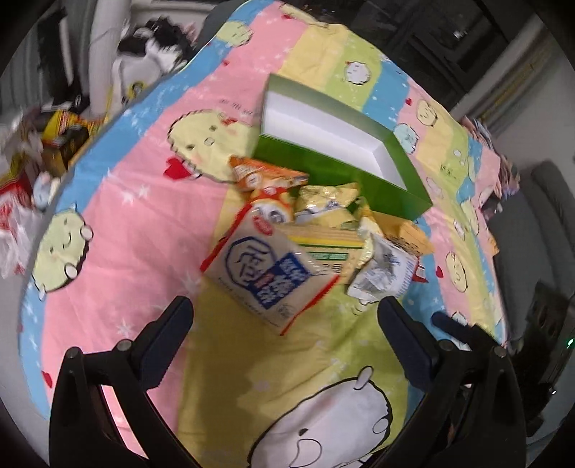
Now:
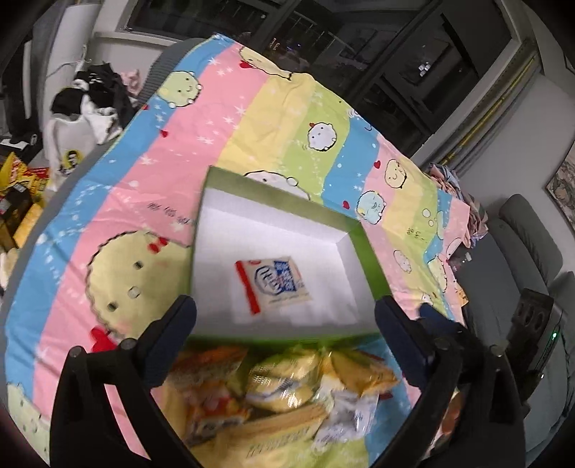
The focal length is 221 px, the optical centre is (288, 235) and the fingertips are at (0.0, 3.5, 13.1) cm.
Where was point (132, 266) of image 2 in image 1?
[207, 128]
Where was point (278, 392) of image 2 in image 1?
[324, 210]
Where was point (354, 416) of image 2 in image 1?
[391, 260]
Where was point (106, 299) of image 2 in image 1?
[184, 143]
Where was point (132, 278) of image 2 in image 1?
[207, 134]
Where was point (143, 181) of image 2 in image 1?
[212, 88]
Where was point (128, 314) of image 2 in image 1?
[202, 152]
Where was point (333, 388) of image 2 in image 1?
[372, 231]
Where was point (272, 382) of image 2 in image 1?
[320, 200]
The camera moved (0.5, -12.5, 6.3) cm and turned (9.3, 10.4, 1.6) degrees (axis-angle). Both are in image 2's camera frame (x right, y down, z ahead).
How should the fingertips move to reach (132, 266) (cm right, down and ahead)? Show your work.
Same point in image 1: (207, 128)
Lens distortion: too large to triangulate
Depth ≈ 17.9 cm
Right of the camera ≈ -15.6 cm
Down from the camera ≈ 3.1 cm
Offset = (right, down, depth) - fingertips = (-15.6, 3.1, 17.9) - (0.0, 3.5, 13.1) = (-15.6, -0.4, 4.8) cm
If I closed now, would that point be between the fingertips? no
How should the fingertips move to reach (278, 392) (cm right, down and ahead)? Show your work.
Same point in image 1: (324, 210)
Lens distortion: too large to triangulate
Depth ≈ 15.3 cm
Right of the camera ≈ -0.8 cm
Down from the camera ≈ 13.3 cm
Offset = (right, down, depth) - fingertips = (-0.8, 13.3, 15.3) - (0.0, 3.5, 13.1) = (-0.8, 9.8, 2.2) cm
If I closed now, would that point be between the fingertips? no
